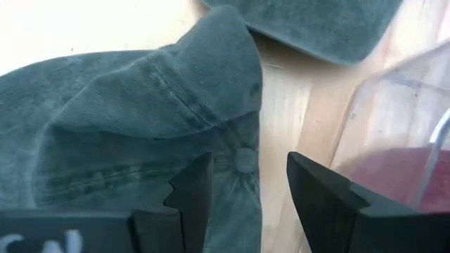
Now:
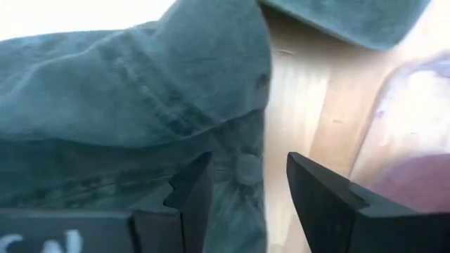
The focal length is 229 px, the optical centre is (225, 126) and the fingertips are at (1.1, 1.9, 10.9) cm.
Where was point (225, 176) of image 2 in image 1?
[227, 166]
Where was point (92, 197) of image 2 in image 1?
[123, 180]
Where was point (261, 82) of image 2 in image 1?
[255, 90]
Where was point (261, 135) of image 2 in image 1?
[257, 132]
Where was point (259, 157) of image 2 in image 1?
[255, 150]
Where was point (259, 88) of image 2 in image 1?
[254, 95]
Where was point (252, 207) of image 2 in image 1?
[249, 191]
